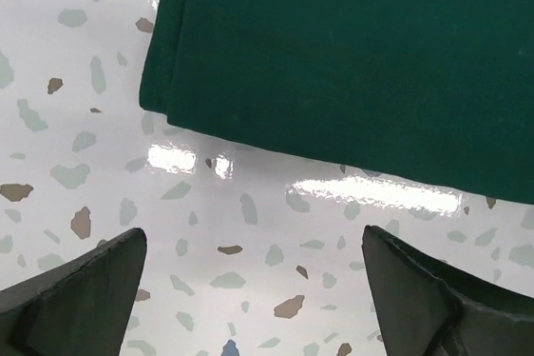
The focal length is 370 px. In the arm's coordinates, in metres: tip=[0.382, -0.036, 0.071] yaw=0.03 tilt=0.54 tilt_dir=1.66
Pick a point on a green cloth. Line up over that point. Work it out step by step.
Green cloth: pixel (411, 58)
Spot straight below the gripper: (262, 183)
Offset right in the picture ≈ 0.073 m
Offset up in the picture ≈ 0.067 m
Picture right, in the arm's axes = (cos(yaw), sin(yaw)) = (cos(0.03), sin(0.03)) = (1.000, 0.030)
Picture up, in the arm's axes = (-sin(yaw), cos(yaw)) = (-0.030, 1.000)
Move = offset right × picture right + offset up × picture up = 0.073 × (1.000, 0.030) + 0.067 × (-0.030, 1.000) = (0.071, 0.069) m
Target = tip + move = (0.382, -0.036) + (0.071, 0.069) = (0.453, 0.033) m
Length of the move = √(0.071² + 0.069²) = 0.099 m
Lined up before moving (within 0.02 m)? 0.099 ≥ 0.02, so no
